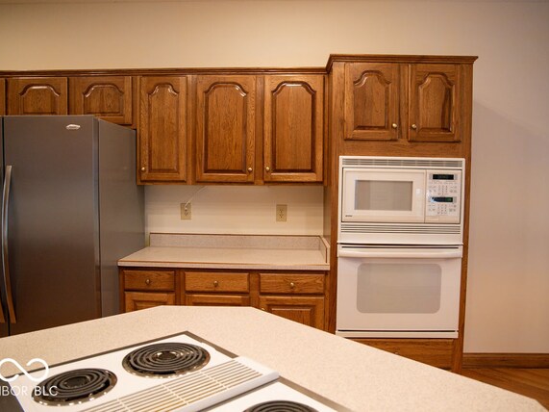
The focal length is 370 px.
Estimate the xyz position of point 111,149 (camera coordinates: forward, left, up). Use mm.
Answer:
(2265, 1004, 346)

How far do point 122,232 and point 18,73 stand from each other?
4.50ft

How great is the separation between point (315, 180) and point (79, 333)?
1.78 meters

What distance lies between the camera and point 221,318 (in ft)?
3.81

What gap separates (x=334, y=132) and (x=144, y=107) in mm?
1338

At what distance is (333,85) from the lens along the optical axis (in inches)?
88.2

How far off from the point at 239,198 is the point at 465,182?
1585 mm

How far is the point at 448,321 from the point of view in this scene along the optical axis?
225cm

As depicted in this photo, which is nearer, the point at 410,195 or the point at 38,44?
the point at 410,195

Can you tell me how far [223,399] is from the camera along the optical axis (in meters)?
0.67

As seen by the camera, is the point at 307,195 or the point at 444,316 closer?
the point at 444,316

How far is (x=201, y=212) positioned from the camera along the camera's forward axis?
292 cm

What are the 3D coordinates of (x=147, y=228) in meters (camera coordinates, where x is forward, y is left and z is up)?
(2.94, 1.01, -0.18)

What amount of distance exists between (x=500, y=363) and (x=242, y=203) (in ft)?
7.57

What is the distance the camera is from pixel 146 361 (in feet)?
2.64

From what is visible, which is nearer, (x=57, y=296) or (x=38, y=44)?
(x=57, y=296)

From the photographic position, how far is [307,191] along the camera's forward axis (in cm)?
287

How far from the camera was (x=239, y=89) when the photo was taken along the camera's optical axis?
255 cm

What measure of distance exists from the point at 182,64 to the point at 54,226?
5.06 feet

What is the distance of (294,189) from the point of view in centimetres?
287

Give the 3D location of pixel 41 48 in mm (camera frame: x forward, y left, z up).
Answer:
(2934, 1850, 1250)
